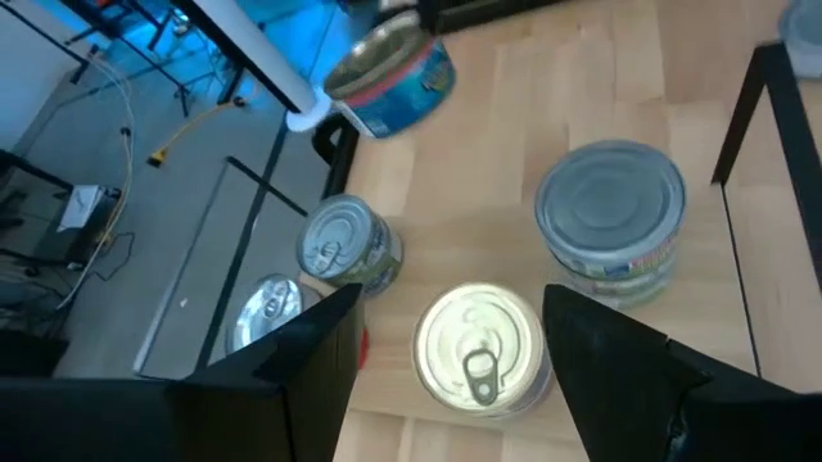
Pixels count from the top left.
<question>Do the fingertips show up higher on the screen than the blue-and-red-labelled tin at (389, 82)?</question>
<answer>No.</answer>
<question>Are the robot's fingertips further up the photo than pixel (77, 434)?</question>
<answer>Yes.</answer>
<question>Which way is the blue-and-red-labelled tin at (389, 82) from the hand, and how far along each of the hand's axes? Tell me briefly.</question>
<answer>0.026 m left, 0.056 m up and 0.168 m forward, relative to the hand.</answer>
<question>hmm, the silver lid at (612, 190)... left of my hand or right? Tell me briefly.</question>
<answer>Right!</answer>
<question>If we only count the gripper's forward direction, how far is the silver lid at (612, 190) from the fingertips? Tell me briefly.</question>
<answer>0.157 m along the approach axis.</answer>
